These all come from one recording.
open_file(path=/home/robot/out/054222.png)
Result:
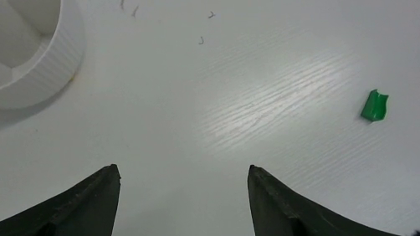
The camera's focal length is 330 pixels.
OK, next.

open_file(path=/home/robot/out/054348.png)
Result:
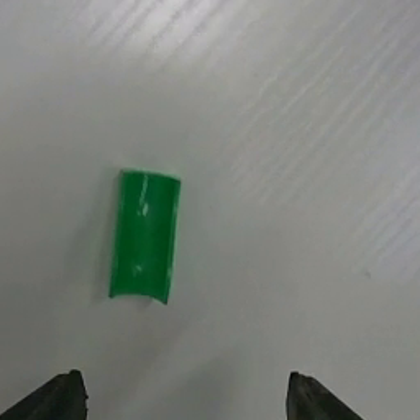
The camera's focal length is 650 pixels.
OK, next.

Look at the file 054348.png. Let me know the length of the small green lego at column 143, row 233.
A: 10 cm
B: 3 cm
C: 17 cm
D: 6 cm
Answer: B: 3 cm
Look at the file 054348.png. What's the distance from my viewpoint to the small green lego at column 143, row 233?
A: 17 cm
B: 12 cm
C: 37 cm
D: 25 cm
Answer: A: 17 cm
